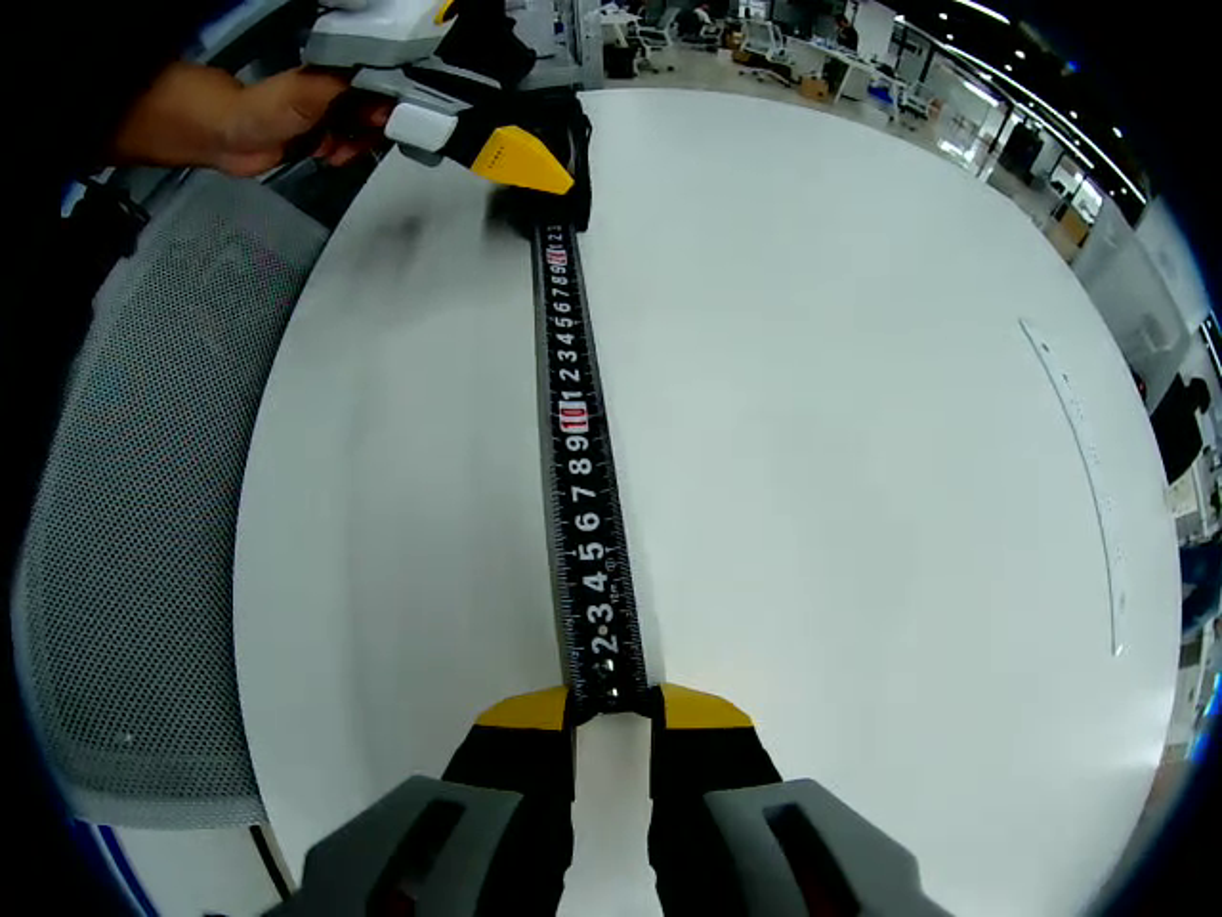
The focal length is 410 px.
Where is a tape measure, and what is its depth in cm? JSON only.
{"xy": [587, 545], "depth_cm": 12.1}
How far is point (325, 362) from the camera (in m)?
0.176
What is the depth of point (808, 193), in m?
0.205
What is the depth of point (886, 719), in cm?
11.2
